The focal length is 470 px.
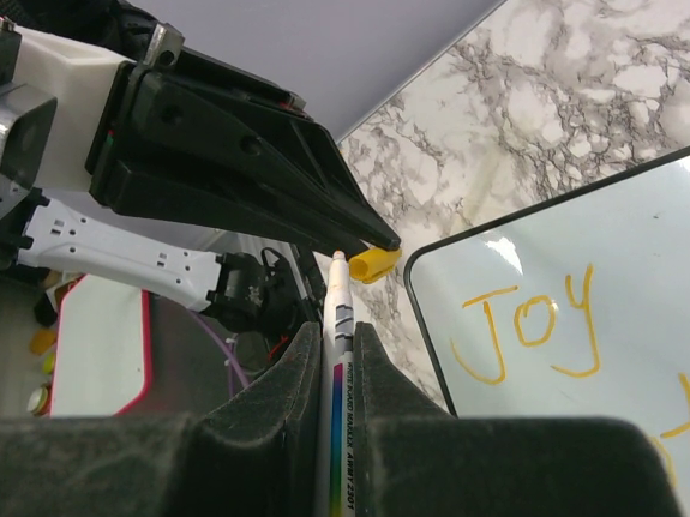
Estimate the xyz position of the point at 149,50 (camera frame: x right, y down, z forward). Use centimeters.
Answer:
(-7.5, -7.9, 18.3)

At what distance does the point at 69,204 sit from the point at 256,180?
698 millimetres

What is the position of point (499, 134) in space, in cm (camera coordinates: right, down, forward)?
(19.8, -15.8, 59.6)

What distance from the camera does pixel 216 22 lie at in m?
0.645

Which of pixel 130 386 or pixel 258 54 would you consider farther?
pixel 130 386

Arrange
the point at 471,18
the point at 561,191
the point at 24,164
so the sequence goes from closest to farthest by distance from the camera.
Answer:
the point at 24,164 → the point at 561,191 → the point at 471,18

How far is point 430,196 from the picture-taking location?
24.49 inches

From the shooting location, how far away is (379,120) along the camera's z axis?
74.3 centimetres

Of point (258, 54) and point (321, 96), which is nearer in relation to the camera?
point (258, 54)

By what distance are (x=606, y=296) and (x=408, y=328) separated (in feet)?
0.895

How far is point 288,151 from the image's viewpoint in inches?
9.15

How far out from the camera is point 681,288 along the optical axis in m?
0.293

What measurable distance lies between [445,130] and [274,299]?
33.3 centimetres

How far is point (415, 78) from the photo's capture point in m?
0.733

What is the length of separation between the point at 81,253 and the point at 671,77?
2.127ft

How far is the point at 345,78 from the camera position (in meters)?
0.759

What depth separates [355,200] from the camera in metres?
0.235

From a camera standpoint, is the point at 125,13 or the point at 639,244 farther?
the point at 639,244

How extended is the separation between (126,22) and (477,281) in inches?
10.79

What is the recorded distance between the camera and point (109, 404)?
814mm

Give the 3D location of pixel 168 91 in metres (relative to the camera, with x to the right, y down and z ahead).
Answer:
(-0.064, -0.061, 0.175)

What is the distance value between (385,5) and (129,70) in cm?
61.0

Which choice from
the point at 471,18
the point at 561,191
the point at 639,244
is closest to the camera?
the point at 639,244
